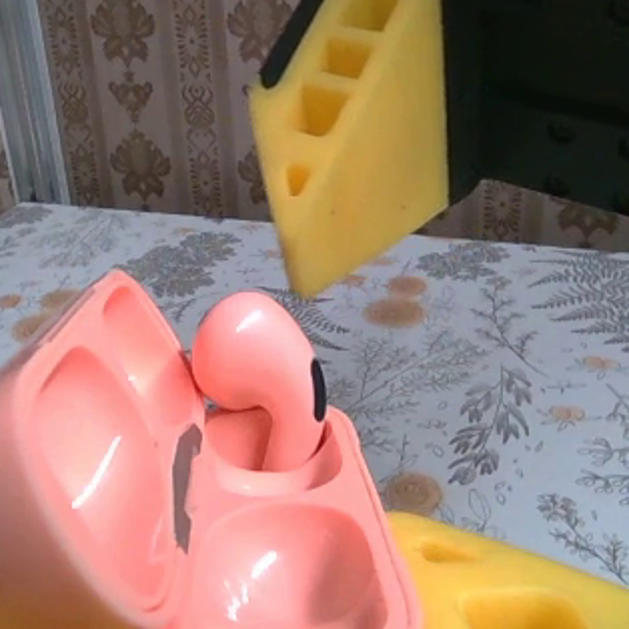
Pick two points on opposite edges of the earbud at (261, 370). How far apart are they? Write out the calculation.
Actual span: about 2.1 cm
Endpoints: (211, 311), (319, 440)
Span in the image = sqrt((319 - 211)^2 + (440 - 311)^2) = 168 px
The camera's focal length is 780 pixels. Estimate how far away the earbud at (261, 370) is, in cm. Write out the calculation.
Depth = focal length * actual span / span in the image = 780 * 2.1 / 168 = 9.8 cm
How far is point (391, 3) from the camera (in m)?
0.146
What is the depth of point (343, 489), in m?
0.082
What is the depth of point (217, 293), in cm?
56.5
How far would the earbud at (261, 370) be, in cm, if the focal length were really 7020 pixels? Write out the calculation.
Depth = focal length * actual span / span in the image = 7020 * 2.1 / 168 = 87.8 cm
